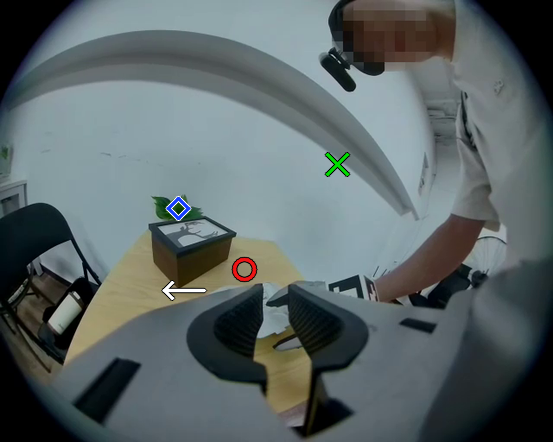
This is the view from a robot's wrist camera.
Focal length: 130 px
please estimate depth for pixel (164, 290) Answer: 231mm.
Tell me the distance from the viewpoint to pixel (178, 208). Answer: 439mm.
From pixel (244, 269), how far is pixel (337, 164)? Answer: 764mm.
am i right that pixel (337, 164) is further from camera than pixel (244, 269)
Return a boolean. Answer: True
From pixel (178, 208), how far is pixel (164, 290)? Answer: 320mm.
